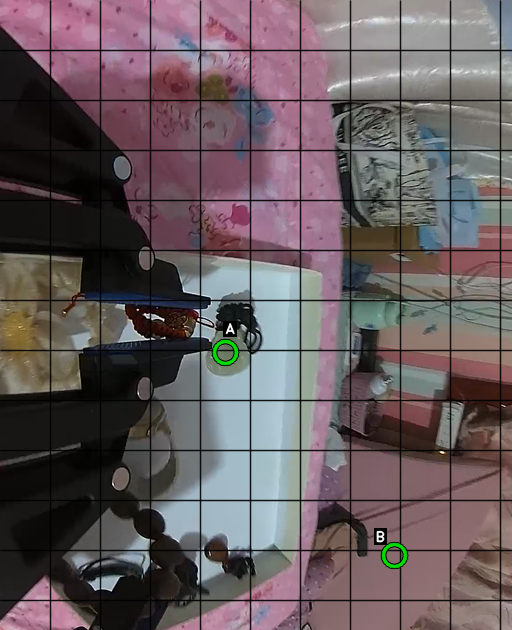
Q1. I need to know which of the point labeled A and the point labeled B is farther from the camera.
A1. point labeled B

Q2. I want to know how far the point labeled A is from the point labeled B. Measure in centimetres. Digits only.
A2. 106.8

